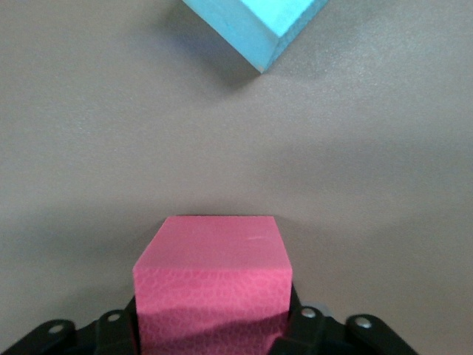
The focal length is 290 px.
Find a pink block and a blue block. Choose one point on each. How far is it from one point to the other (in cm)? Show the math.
Pink block: pixel (212, 276), depth ≈ 10.6 cm
Blue block: pixel (260, 27), depth ≈ 10.9 cm
Difference across the image ≈ 9.6 cm
Depth difference = 10.9 − 10.6 = 0.3 cm
Total distance = √(difference across the image² + depth difference²) = √(9.6² + 0.3²) = 9.6 cm
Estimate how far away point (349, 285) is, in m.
0.178
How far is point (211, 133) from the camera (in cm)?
16.5
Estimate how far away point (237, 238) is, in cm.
13.7
